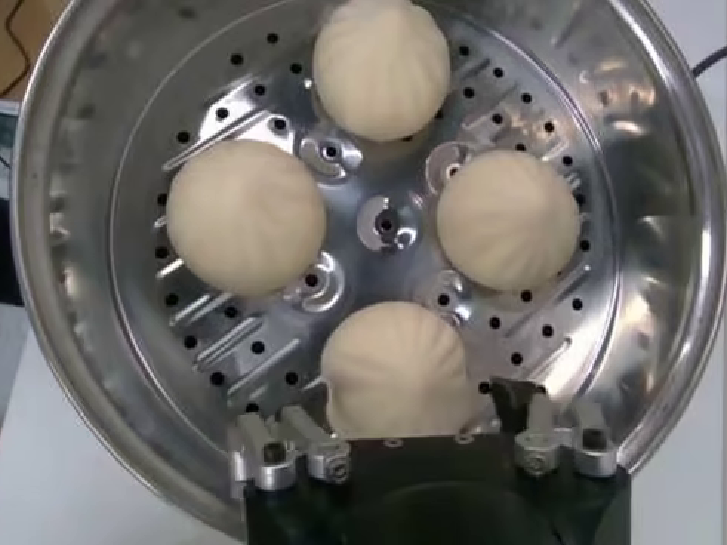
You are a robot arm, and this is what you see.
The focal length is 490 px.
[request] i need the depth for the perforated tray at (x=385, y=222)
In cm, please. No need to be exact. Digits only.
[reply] 26
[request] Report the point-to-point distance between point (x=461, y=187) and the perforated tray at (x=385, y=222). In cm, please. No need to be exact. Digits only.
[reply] 4
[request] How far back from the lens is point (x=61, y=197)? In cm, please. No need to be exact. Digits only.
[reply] 20
